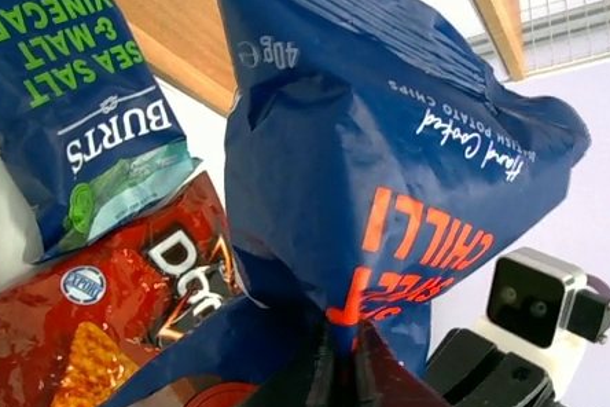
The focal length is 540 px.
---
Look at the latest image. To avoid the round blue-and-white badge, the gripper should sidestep right.
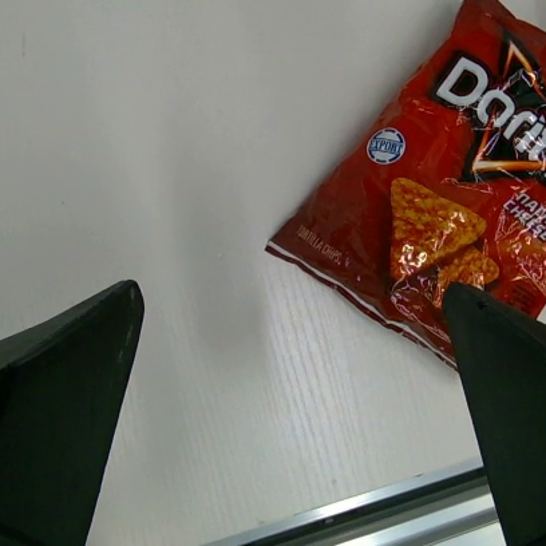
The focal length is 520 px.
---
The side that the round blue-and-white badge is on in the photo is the right.
